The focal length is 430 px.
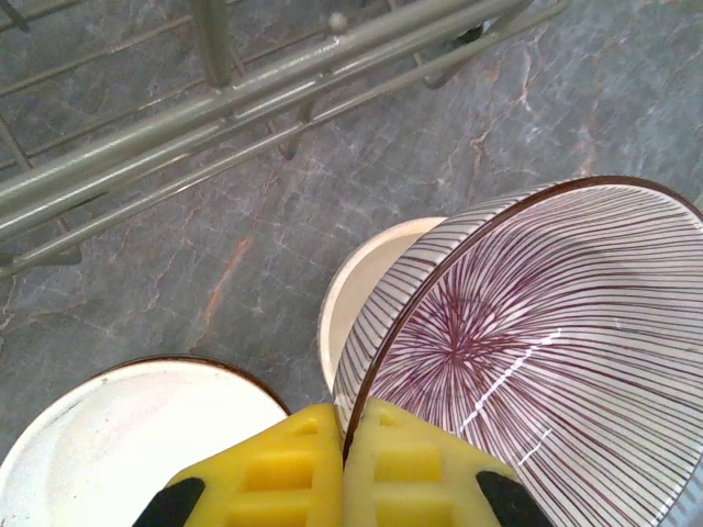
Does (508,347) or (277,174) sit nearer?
(508,347)

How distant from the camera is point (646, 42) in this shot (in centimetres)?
30.5

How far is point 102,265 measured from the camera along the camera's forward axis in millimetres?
229

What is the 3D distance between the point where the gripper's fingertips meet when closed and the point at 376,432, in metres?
0.02

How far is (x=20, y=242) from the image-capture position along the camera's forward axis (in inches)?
8.68

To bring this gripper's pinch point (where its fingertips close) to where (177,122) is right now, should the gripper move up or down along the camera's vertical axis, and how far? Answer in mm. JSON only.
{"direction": "up", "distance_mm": 66}

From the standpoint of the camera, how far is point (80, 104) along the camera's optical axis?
0.23 metres

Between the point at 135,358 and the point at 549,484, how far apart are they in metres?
0.20

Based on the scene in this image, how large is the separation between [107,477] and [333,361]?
4.79 inches

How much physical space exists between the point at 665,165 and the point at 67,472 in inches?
16.03

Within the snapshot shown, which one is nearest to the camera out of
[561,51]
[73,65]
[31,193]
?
[31,193]

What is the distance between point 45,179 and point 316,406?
73mm

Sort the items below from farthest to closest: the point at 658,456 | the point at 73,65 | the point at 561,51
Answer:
1. the point at 561,51
2. the point at 73,65
3. the point at 658,456

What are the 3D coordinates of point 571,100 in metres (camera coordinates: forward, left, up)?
(0.292, -0.154, 0.112)

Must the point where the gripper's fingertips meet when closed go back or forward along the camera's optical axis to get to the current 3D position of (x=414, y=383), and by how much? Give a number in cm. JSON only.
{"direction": "forward", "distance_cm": 4.0}

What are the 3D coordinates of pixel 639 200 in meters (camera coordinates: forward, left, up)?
(0.103, -0.071, 0.015)

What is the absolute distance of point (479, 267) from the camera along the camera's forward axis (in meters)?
0.13

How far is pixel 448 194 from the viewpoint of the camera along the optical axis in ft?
0.89

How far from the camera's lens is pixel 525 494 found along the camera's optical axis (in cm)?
5.8

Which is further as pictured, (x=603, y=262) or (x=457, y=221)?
(x=603, y=262)

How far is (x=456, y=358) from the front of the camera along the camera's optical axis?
0.14m

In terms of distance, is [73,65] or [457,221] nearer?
[457,221]

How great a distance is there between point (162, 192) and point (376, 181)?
143mm

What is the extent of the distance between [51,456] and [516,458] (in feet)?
0.62

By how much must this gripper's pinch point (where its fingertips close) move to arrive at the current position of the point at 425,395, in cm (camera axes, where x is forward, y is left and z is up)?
(4.2, -2.4, -0.7)

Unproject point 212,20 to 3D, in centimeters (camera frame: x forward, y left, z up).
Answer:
(7.9, 2.5, 4.5)

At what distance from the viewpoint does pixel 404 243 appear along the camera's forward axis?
208 mm
